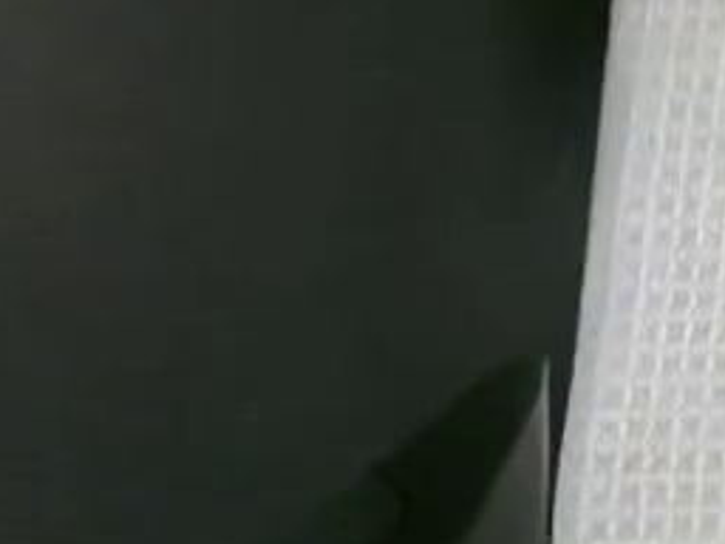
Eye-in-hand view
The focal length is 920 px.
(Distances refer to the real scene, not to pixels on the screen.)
From point (451,196) to point (649,284) it is 5.6 cm.
The vector from point (431,208) to point (60,358) has a length of 10.2 cm.
Point (431,208) appears at a camera distance of 23.6 cm.
The straight-line distance between point (477,301) and point (471,162) is 3.6 cm.
Depth-wise, of point (151,310) and point (649,284), the nearer is point (649,284).
The distance from the camera to point (451,196) is 23.5 cm.
